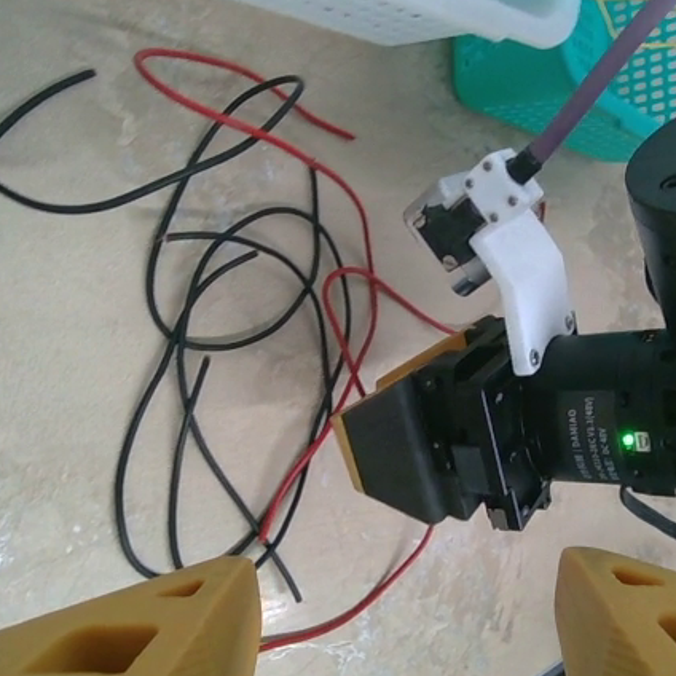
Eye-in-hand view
In image coordinates, the gripper lies on the following side of the teal basket located at <515, 83>: left.
From the white basket located at <487, 8>, the jaws are off to the left as seen in the photo.
